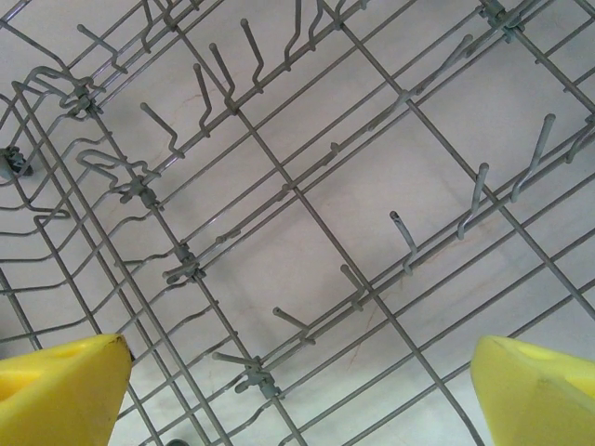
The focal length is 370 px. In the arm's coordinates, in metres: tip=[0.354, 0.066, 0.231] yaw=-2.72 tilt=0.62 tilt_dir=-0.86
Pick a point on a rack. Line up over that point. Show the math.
Rack: pixel (288, 186)
Going straight down, the gripper lands at: (348, 299)
Offset right in the picture ~ -0.047 m
Offset up in the picture ~ 0.087 m
Picture right, in the arm's axes = (cos(yaw), sin(yaw)) = (cos(-2.72), sin(-2.72)) = (-0.912, -0.409)
Picture up, in the arm's axes = (-sin(yaw), cos(yaw)) = (0.409, -0.912)
Move = offset right * picture right + offset up * picture up = -0.047 * (-0.912, -0.409) + 0.087 * (0.409, -0.912) = (0.078, -0.060) m
Goal = tip + move = (0.354, 0.066) + (0.078, -0.060) = (0.432, 0.006) m
Length of the move = sqrt(0.078**2 + (-0.060)**2) = 0.098 m
Lined up before the move (within 0.02 m)? 0.098 >= 0.02, so no
